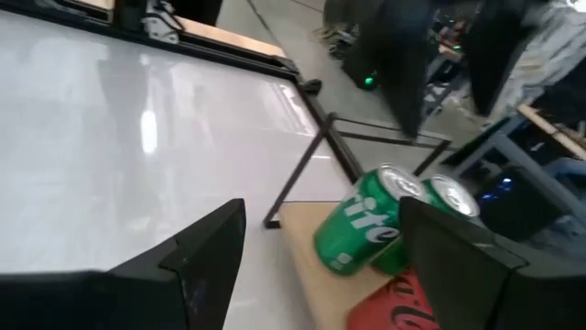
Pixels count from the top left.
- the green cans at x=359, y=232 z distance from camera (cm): 29
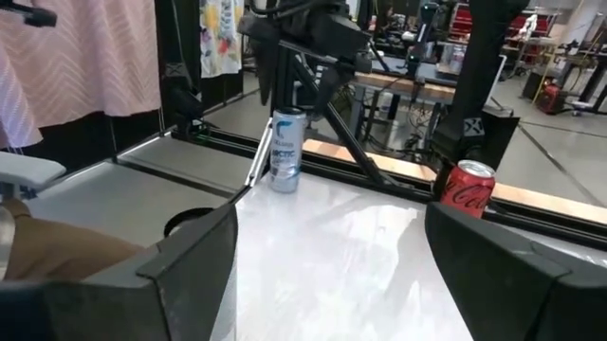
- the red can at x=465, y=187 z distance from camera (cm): 47
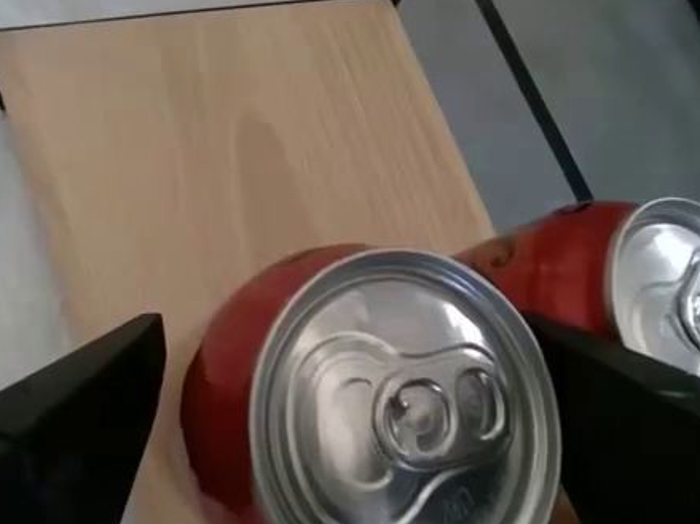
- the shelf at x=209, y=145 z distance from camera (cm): 21
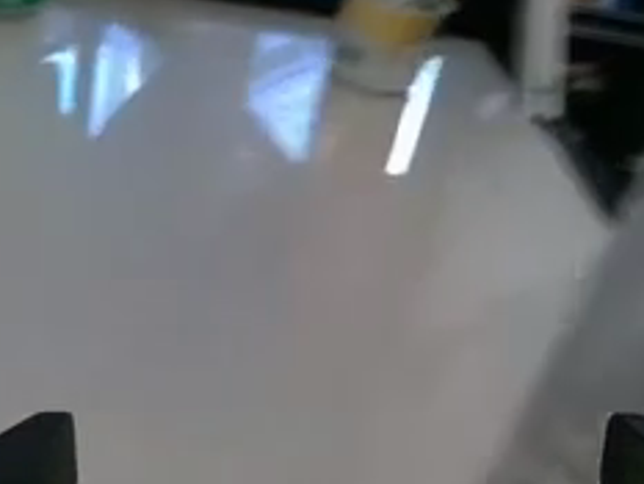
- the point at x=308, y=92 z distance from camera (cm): 50
